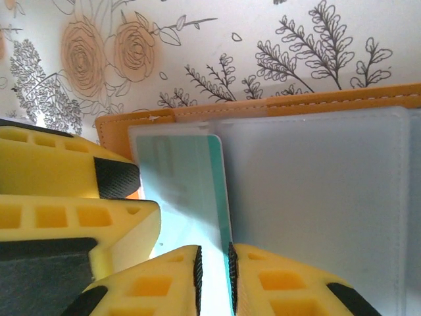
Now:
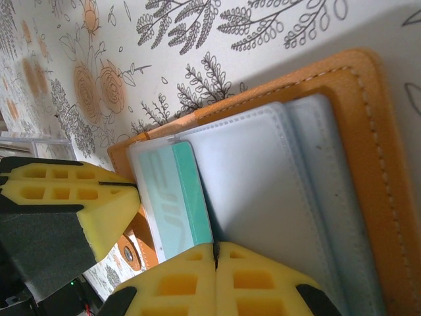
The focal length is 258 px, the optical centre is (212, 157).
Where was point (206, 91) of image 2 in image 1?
[308, 49]
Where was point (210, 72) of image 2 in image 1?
[320, 25]
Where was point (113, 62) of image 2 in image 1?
[146, 14]
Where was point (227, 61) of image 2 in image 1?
[354, 12]
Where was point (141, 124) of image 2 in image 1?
[178, 94]
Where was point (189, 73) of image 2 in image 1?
[283, 27]
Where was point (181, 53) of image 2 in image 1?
[275, 2]
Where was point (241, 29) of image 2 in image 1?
out of view
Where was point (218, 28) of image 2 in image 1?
out of view
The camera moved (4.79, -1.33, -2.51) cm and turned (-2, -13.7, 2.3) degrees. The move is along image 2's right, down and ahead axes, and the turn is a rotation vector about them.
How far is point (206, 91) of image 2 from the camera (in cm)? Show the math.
In image 1: (308, 49)
Lens distortion: small
Corrected for the turn = (308, 49) rotated by (2, 13.7, -2.3) degrees = (384, 17)
Shift in x = 384 - 206 = 178 px
Pixels from centre = 384 - 212 = 172 px
Depth = (focal length · move right - pixels from centre · move ahead) / shift = (258 · 4.79 - 172 · (-2.51)) / 178 = (1235.82 - (-431.72)) / 178 = 1667.54 / 178 = 9.4 cm
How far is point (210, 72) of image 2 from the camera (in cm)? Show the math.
In image 1: (320, 25)
Lens distortion: small
Corrected for the turn = (320, 25) rotated by (2, 13.7, -2.3) degrees = (399, -13)
Shift in x = 399 - 210 = 189 px
Pixels from centre = 399 - 212 = 187 px
Depth = (focal length · move right - pixels from centre · move ahead) / shift = (258 · 4.79 - 187 · (-2.51)) / 189 = (1235.82 - (-469.37)) / 189 = 1705.19 / 189 = 9.0 cm
